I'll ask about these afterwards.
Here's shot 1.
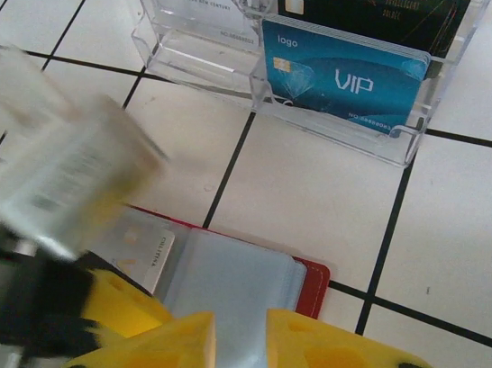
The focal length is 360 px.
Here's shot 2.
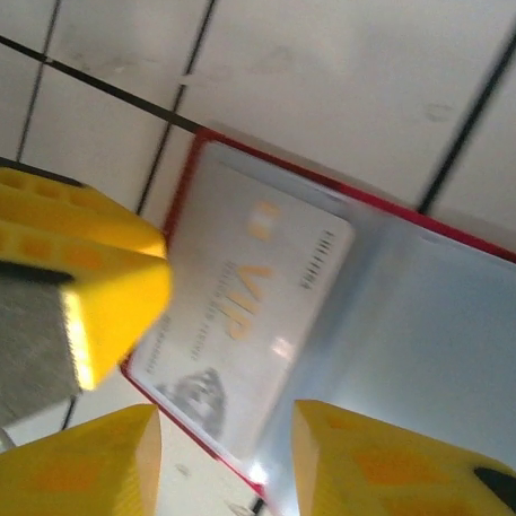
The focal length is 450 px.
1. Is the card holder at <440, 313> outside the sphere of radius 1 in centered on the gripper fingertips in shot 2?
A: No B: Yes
B
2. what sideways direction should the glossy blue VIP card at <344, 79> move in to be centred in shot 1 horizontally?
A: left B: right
A
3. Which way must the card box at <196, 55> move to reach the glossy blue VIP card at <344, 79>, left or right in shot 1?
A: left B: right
B
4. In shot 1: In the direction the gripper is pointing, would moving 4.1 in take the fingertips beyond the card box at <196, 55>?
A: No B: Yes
A
